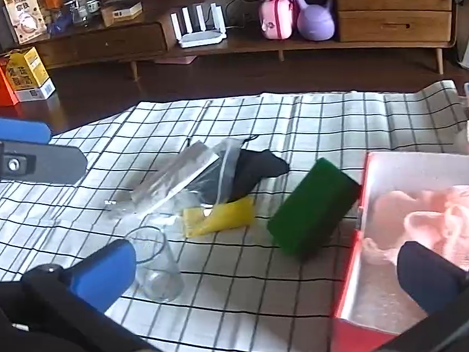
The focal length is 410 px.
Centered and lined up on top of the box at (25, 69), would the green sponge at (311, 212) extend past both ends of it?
No
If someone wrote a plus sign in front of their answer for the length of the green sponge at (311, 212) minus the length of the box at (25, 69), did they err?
Yes
